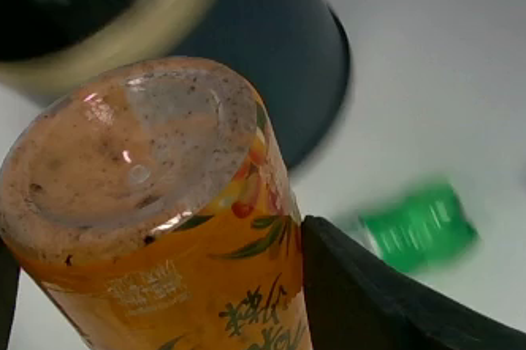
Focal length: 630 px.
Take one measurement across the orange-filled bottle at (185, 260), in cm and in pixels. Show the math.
Real size ~ 5.4 cm
Endpoints: (53, 303), (300, 224)
Size in the image = sqrt((300 - 53)**2 + (303 - 224)**2) = 259 px
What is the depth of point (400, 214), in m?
0.43
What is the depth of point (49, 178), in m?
0.13
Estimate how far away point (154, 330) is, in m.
0.12
